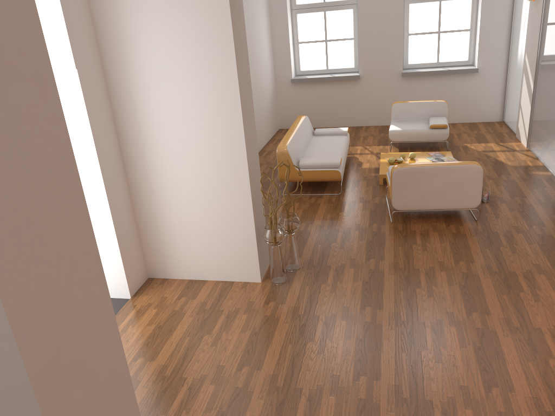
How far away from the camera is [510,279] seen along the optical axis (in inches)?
160

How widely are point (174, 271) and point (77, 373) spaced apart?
272 centimetres

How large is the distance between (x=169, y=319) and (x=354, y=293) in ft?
5.08

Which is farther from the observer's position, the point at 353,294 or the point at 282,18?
the point at 282,18

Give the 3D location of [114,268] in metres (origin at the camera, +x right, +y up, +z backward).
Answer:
(-1.43, -0.53, -4.21)

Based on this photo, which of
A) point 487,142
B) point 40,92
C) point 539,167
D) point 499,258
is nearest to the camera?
point 40,92

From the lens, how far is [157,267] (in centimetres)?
455

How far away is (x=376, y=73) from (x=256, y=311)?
651cm

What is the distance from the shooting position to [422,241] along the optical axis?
482cm

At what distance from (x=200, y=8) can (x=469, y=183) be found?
10.3 ft

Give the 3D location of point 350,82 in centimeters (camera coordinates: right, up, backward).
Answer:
(142, 242, -928)

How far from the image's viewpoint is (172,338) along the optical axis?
370 centimetres

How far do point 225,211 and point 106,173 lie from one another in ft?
3.35

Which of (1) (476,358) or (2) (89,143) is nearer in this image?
(1) (476,358)

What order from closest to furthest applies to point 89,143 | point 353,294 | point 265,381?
point 265,381 → point 89,143 → point 353,294

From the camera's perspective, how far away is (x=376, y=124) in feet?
31.1

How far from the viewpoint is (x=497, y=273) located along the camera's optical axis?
164 inches

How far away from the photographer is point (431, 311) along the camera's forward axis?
12.3 ft

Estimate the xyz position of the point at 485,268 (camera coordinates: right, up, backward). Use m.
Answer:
(1.84, -0.54, -4.25)

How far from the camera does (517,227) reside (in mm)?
4927

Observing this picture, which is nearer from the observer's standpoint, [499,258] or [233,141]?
[233,141]

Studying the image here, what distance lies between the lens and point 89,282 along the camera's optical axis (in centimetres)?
188

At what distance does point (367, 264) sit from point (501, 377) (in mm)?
1667
